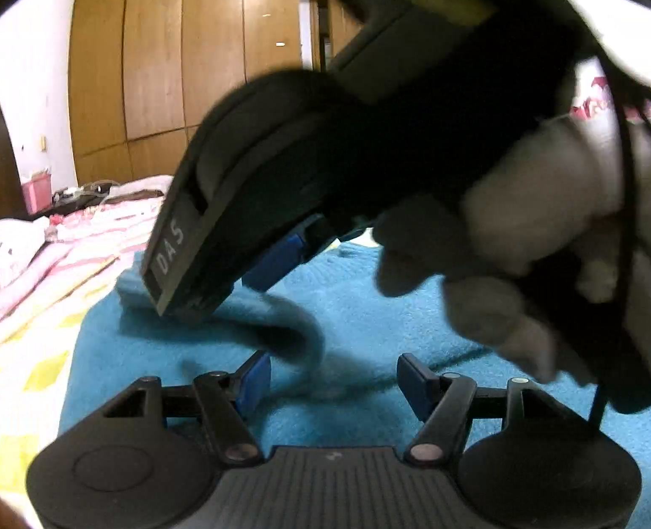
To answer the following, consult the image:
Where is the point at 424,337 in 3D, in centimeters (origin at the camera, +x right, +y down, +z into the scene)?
(6.5, 4.8, 19.7)

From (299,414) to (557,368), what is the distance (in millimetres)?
125

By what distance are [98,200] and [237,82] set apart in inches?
48.89

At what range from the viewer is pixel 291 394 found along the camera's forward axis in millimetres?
161

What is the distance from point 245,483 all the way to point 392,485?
28 mm

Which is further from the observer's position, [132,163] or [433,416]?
[132,163]

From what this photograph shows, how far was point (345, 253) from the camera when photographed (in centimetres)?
36.3

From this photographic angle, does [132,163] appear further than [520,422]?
Yes

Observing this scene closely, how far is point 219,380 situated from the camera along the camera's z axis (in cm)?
9.6

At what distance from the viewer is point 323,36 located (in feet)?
7.519

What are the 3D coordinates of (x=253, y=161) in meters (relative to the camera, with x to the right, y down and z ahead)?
(-0.012, -0.017, 0.050)

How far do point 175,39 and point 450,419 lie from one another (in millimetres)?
2326

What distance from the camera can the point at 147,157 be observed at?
5.757ft

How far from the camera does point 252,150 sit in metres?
0.050

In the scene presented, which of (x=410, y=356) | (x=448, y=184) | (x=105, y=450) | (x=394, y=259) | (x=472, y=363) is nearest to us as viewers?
(x=105, y=450)

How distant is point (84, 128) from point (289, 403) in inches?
90.24

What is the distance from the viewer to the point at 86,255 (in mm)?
541

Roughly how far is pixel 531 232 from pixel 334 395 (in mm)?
137

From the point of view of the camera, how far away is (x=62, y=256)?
528mm

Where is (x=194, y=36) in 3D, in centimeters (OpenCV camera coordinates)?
(-86.5, -151.8, 154.1)

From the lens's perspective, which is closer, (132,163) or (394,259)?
(394,259)

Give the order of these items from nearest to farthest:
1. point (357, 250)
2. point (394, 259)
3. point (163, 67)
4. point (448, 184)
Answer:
point (448, 184), point (394, 259), point (357, 250), point (163, 67)

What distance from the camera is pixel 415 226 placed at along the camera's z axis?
87 mm
